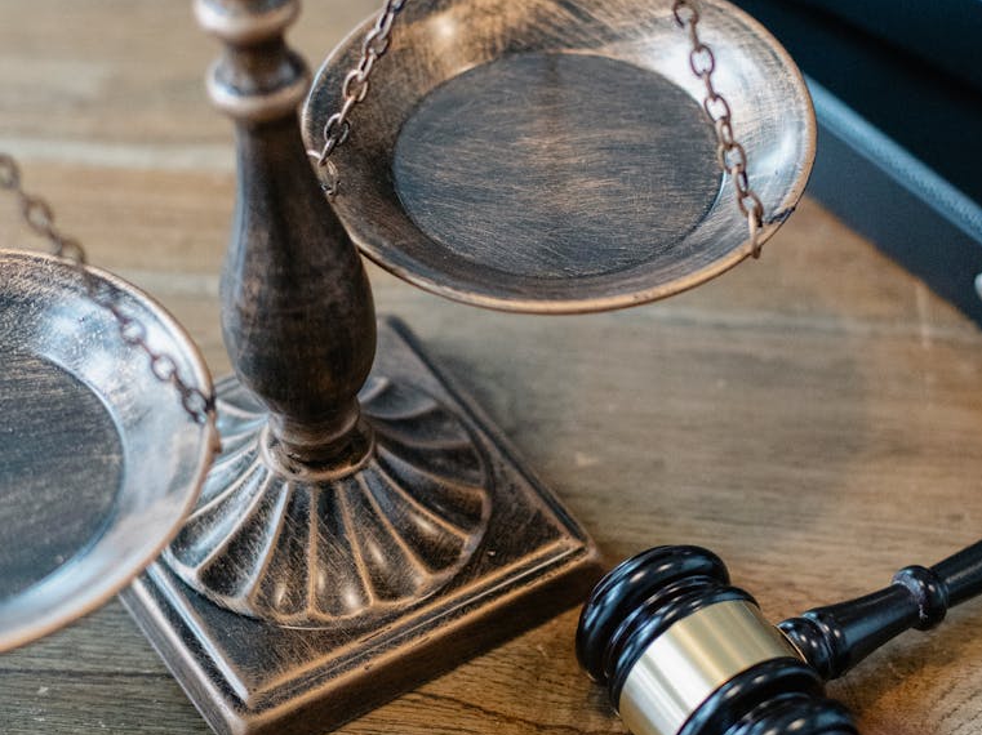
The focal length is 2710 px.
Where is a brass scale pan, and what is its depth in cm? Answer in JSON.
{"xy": [563, 141], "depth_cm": 57.1}
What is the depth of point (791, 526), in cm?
60.9
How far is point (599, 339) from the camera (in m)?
0.657
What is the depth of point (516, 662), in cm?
58.2
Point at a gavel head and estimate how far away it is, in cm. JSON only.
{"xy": [716, 693], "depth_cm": 52.8}
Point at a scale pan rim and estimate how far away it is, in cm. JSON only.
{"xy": [631, 45], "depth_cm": 58.8}
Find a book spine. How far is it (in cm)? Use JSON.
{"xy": [845, 137], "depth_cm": 65.5}
